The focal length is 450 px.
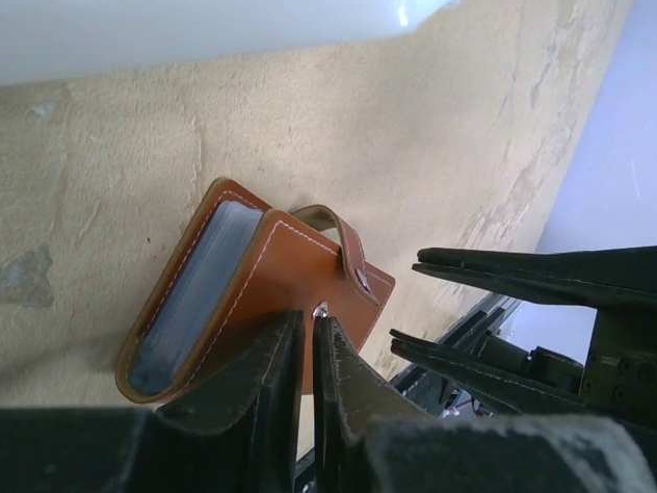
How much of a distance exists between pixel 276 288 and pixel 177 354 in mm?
36

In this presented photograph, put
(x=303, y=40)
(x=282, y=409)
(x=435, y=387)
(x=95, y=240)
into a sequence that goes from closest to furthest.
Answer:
(x=303, y=40) < (x=282, y=409) < (x=95, y=240) < (x=435, y=387)

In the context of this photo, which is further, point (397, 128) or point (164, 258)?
point (397, 128)

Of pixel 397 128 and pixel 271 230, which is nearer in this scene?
pixel 271 230

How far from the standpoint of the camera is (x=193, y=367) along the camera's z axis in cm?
12.7

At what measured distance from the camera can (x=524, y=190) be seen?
0.520 metres

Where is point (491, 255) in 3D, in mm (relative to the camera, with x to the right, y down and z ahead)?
(51, 3, 138)

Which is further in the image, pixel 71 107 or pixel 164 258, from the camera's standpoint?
pixel 164 258

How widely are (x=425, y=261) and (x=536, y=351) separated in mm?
458

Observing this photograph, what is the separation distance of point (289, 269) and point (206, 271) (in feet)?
0.086

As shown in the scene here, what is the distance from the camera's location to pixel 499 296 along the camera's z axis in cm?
63.4

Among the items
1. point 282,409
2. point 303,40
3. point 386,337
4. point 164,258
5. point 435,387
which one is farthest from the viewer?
point 435,387

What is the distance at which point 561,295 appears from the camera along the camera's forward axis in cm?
13.9

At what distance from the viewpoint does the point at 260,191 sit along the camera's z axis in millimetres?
164

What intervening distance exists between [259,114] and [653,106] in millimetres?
738

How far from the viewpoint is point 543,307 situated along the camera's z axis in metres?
0.822

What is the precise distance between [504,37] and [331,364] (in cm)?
28.1

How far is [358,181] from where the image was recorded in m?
0.215

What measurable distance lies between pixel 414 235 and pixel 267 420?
23.9cm

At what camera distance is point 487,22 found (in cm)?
26.3

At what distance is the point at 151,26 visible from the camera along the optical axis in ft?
0.180

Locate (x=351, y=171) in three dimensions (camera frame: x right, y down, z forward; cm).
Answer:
(1.1, -3.5, 20.8)

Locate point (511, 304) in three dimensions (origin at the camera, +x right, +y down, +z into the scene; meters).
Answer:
(0.300, 0.094, 0.725)
